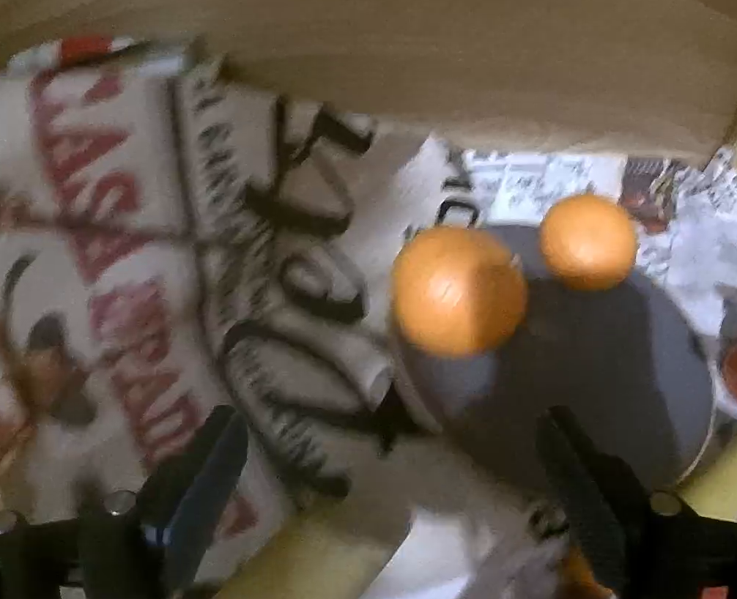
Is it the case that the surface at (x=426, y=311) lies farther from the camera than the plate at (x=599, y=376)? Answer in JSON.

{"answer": false}

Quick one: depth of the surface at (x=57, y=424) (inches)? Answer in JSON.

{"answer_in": 6.8}

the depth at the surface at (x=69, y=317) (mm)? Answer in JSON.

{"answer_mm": 170}

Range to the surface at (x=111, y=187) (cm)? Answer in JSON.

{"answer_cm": 14.9}

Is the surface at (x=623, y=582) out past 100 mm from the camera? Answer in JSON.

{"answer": false}

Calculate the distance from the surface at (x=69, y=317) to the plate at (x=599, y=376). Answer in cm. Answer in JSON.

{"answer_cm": 26.9}

